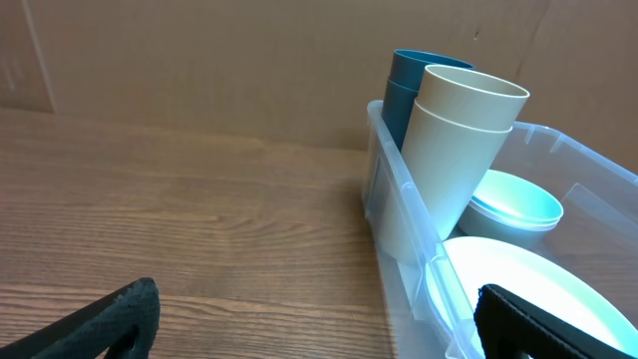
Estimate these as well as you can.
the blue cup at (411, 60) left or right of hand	Right
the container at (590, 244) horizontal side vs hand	Right
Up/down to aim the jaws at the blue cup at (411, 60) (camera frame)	Up
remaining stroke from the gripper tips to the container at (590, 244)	232mm
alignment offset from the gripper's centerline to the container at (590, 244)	315mm to the right; 159mm down
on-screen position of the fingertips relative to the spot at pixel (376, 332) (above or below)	Above
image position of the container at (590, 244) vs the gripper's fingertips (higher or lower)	Higher
